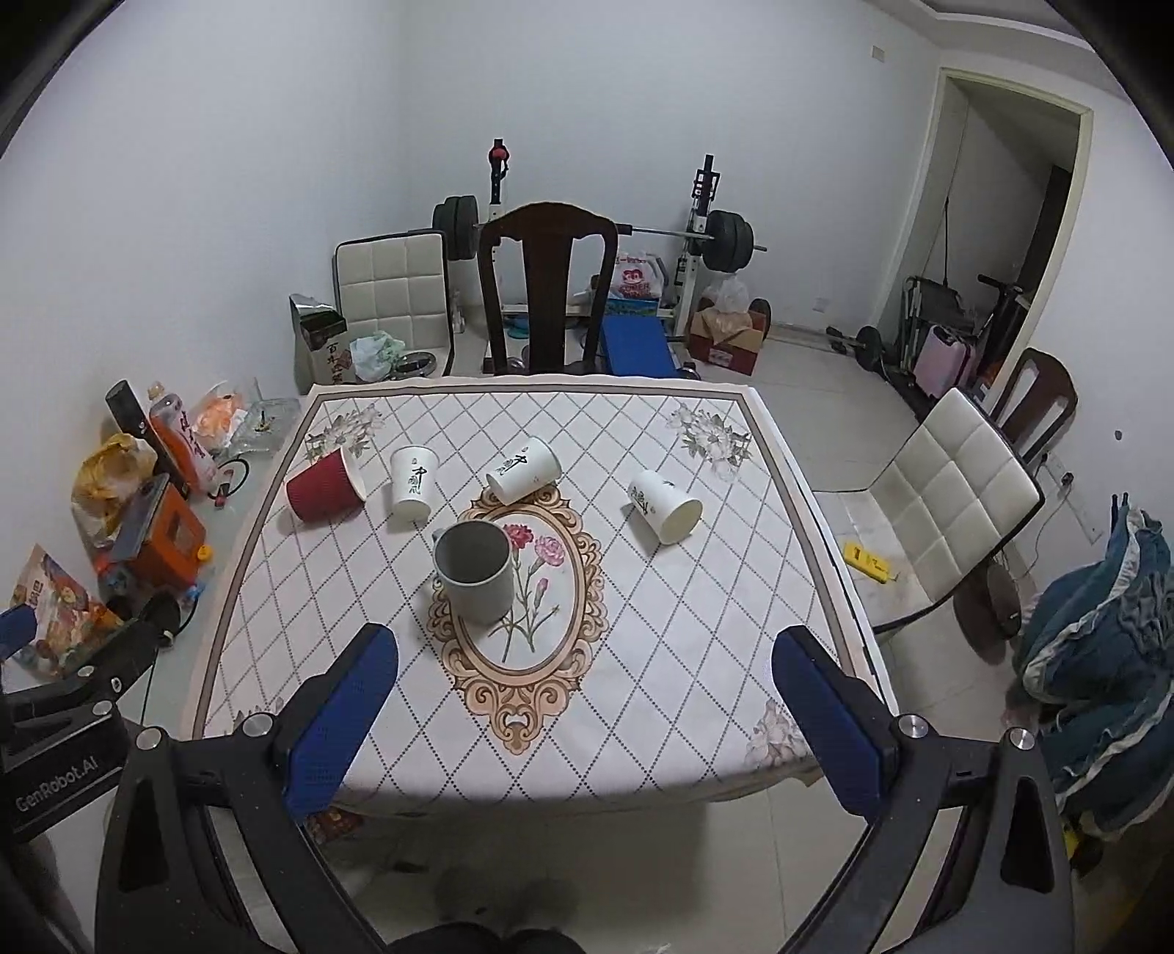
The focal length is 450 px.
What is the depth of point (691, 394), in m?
0.84
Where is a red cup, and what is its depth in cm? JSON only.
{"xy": [328, 488], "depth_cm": 55.2}
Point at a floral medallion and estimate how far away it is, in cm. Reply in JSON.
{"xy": [515, 671], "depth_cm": 47.5}
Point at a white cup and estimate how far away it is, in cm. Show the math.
Position in the image: (670, 511)
Edges: (629, 487), (692, 529)
Size in the image = sqrt((692 - 629)^2 + (529 - 487)^2) = 76 px
True size ≈ 10.3 cm
Distance from the camera = focal length * true size / size in the image = 450 * 10.3 / 76 = 61.0 cm
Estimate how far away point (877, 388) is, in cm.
241.4
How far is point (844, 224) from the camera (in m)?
2.06
